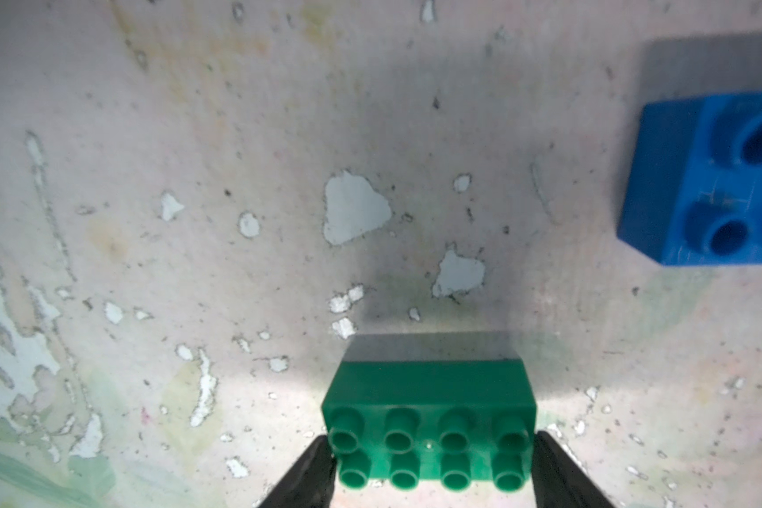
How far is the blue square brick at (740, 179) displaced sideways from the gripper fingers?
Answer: 2.6 in right
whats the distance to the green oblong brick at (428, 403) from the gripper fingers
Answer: 0.7 in
